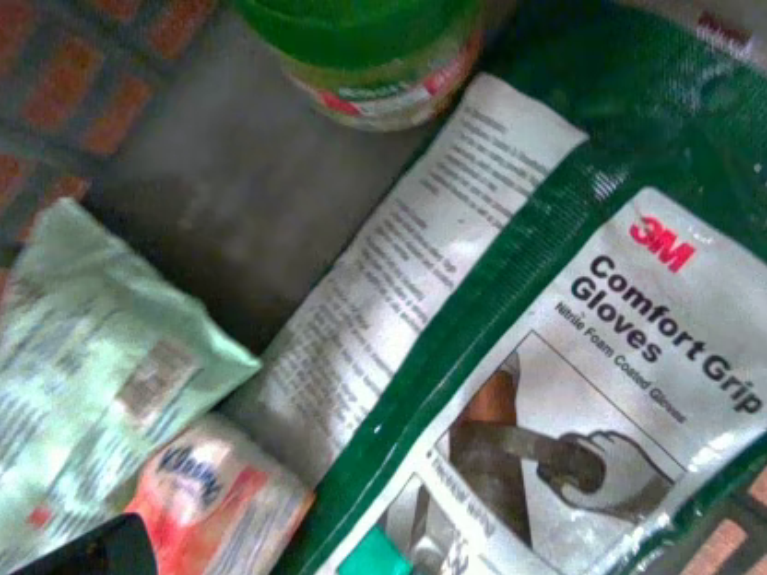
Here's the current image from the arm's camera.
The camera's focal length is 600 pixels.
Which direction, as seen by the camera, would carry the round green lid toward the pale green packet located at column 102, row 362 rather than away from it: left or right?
left

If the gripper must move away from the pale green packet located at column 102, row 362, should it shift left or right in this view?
right

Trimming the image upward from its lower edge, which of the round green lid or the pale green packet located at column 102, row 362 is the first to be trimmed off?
the pale green packet

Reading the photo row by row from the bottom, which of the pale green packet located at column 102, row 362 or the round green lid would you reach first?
the pale green packet

